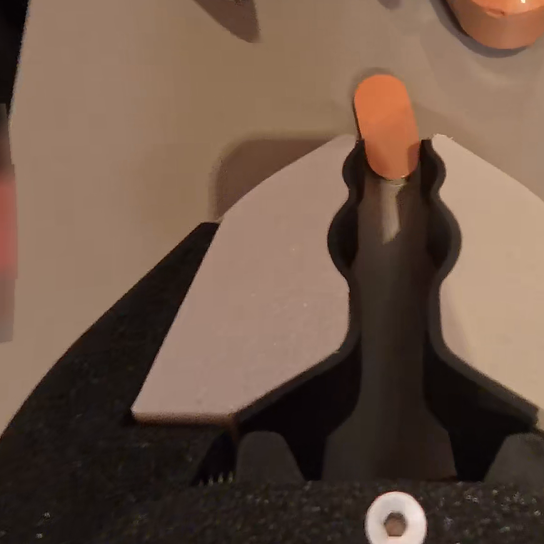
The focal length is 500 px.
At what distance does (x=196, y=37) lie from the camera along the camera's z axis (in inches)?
6.14

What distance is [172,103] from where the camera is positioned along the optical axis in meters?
0.16

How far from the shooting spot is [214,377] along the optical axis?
0.246ft

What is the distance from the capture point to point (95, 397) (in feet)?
0.25

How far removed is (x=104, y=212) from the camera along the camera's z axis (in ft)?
0.52

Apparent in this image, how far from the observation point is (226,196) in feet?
0.50

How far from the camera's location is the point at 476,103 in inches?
5.43

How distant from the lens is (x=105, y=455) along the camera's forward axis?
7.0cm
